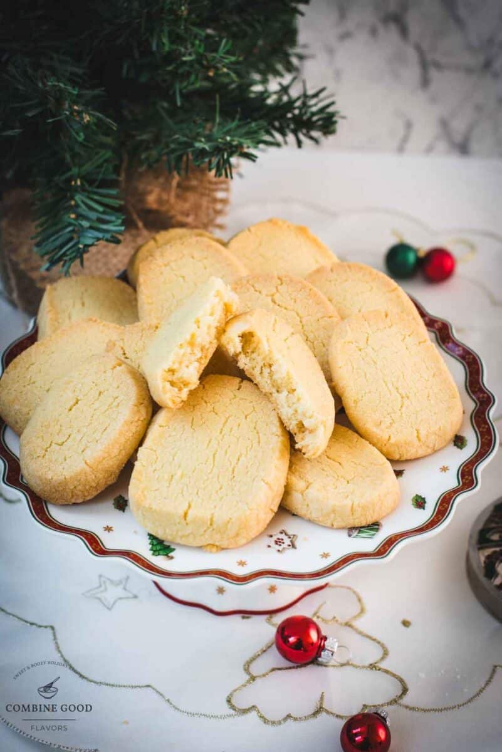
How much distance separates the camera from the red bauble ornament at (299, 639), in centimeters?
Looks like 43.4 centimeters.

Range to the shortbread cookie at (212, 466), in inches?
Its depth is about 16.9 inches.

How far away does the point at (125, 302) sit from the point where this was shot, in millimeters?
The point at (125, 302) sits about 519 millimeters away.

